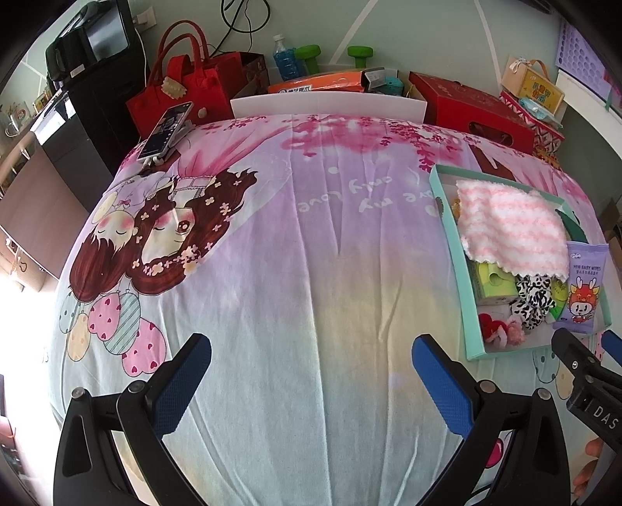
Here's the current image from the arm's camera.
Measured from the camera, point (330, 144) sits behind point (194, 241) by 8 centimetres.
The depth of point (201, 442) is 14 centimetres.
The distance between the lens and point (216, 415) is 16 centimetres.
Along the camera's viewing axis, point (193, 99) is 40 centimetres out.
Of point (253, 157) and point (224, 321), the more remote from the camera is point (253, 157).
